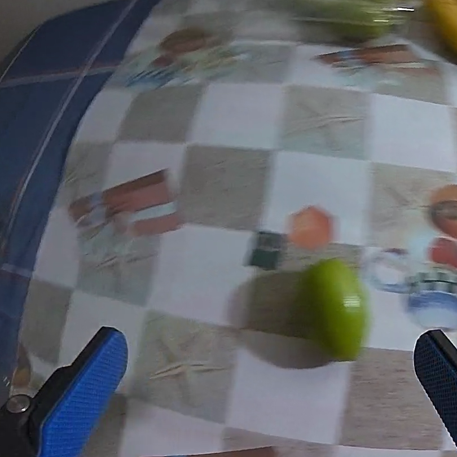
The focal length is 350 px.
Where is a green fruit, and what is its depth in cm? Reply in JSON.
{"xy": [332, 295], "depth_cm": 16.7}
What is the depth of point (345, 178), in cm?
22.4
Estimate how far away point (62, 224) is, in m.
0.244
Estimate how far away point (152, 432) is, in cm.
18.1
